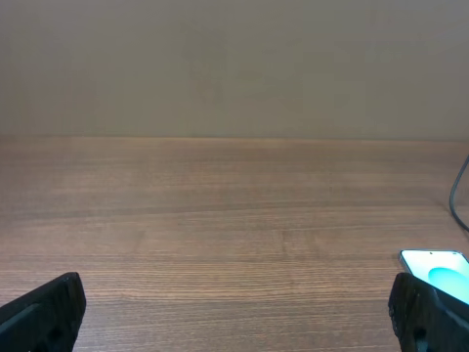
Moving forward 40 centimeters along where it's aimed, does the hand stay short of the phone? No.
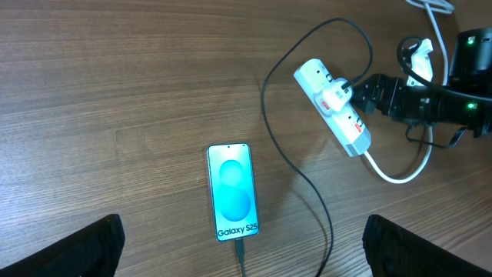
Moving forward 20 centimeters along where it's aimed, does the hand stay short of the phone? Yes.
